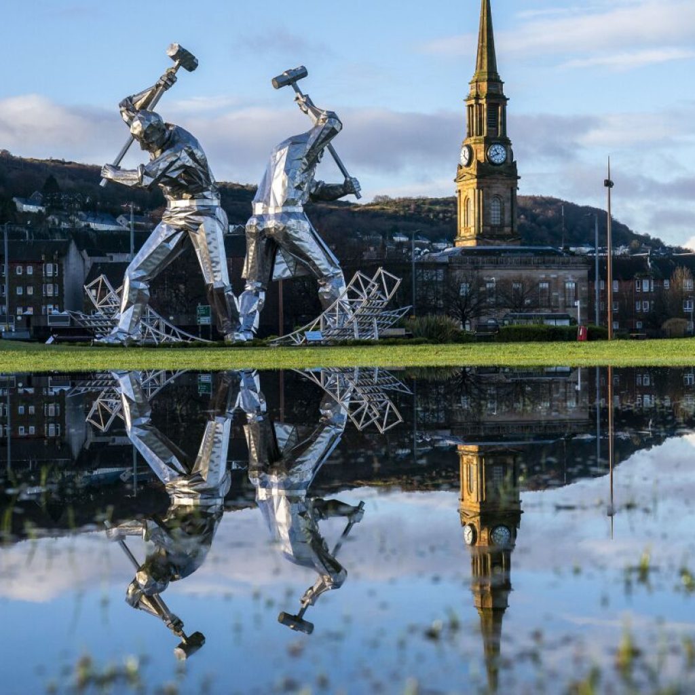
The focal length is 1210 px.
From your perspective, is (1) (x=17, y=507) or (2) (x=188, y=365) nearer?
(1) (x=17, y=507)

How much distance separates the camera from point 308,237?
115 feet

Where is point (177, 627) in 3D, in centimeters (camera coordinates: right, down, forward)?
(-62, 102, 439)

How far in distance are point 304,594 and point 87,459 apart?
5285mm

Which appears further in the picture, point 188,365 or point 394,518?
point 188,365

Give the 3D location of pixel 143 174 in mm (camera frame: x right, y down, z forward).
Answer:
(-5275, -4468, 31312)

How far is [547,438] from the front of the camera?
10.5 m

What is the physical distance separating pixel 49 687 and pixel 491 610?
1.65m

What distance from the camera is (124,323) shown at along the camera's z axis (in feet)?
122

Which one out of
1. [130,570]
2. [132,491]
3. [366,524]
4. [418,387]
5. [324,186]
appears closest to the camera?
[130,570]

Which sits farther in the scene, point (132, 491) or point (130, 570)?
point (132, 491)

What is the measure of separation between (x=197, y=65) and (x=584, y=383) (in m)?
17.6

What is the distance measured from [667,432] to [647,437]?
0.54m

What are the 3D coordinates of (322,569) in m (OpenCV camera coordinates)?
(-0.11, 0.98, 5.34)

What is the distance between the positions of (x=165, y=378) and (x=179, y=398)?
19.6ft

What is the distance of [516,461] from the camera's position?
29.2ft

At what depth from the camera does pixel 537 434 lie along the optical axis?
428 inches

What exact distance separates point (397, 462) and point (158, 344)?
3299 centimetres

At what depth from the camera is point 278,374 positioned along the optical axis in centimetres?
2288

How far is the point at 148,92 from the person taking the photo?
105 ft

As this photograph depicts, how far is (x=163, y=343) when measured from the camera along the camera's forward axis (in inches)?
1630

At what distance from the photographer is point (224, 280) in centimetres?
3456

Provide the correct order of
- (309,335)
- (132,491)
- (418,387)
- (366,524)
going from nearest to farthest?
(366,524), (132,491), (418,387), (309,335)
